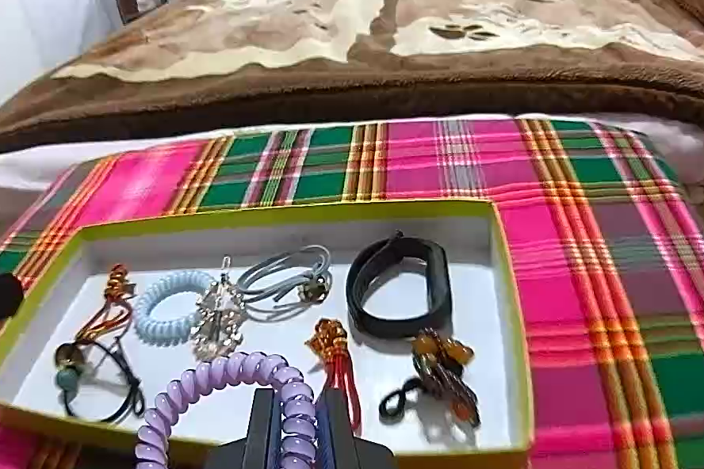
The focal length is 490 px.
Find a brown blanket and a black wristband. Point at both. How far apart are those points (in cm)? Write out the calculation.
Brown blanket: at (598, 24), depth ≈ 78.1 cm
Black wristband: at (378, 256), depth ≈ 26.1 cm
Gap across the image ≈ 80.5 cm
Depth gap = 78.1 - 26.1 = 52.0 cm
Total distance = sqrt(gap across the image^2 + depth gap^2) = sqrt(80.5^2 + 52.0^2) = 95.8 cm
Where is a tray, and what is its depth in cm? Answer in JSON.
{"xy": [79, 267], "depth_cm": 32.5}
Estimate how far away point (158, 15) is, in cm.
126.1
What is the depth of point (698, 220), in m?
0.24
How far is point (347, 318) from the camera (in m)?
0.25
